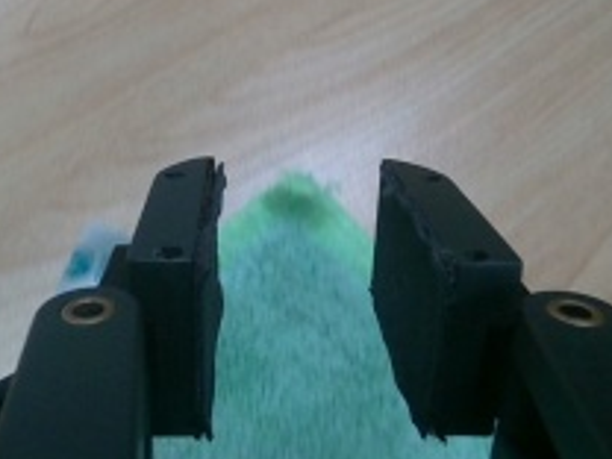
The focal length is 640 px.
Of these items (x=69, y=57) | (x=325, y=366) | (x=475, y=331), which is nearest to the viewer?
(x=475, y=331)

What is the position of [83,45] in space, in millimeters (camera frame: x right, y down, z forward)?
(-63, -52, 175)

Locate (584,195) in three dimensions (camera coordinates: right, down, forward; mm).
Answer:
(79, -10, 190)

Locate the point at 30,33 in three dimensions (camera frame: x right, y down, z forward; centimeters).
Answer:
(-7.8, -5.6, 17.3)

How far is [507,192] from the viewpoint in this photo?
18.5 cm

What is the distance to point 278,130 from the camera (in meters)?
0.177

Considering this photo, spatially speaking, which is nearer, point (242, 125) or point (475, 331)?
point (475, 331)

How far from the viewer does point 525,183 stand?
187mm

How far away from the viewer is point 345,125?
0.183 meters

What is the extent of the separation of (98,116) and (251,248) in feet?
0.183

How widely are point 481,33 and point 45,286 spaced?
0.153m

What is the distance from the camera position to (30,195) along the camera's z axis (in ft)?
0.506

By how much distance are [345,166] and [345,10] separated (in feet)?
0.186

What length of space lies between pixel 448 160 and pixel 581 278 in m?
0.047

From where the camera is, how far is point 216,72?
181 mm

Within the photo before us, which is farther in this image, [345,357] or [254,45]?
[254,45]

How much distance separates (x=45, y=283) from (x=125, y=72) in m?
0.065

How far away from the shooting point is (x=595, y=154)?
19.7 centimetres

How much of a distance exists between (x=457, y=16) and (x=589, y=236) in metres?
0.081

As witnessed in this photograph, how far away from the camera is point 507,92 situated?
0.200 m

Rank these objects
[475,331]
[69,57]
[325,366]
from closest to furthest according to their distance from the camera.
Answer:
[475,331] < [325,366] < [69,57]

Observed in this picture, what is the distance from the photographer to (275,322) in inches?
5.84
